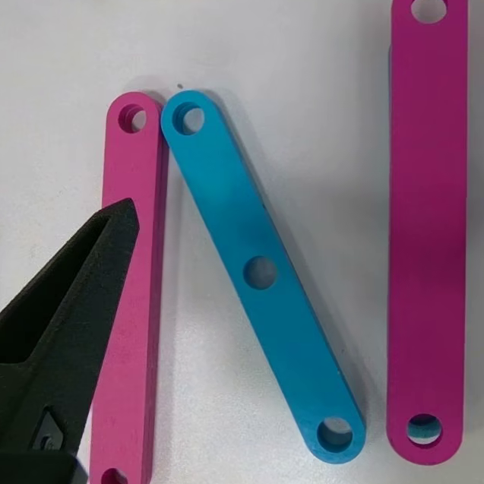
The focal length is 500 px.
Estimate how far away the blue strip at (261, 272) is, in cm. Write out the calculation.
Actual size ≈ 11.6 cm
Endpoints: (179, 93), (347, 460)
Size in the image = √((347 − 179)² + (460 − 93)²) = 404 px
Distance from the camera = focal length × actual size ÷ size in the image = 500 × 11.6 ÷ 404 = 14.4 cm
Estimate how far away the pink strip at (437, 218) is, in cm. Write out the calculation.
Actual size ≈ 1.9 cm
Endpoints: (390, 218), (465, 218)
Size in the image = 465 − 390 = 75 px
Distance from the camera = focal length × actual size ÷ size in the image = 500 × 1.9 ÷ 75 = 12.7 cm
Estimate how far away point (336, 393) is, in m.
0.138
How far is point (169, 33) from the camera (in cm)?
15.6
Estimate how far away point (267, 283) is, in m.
0.148
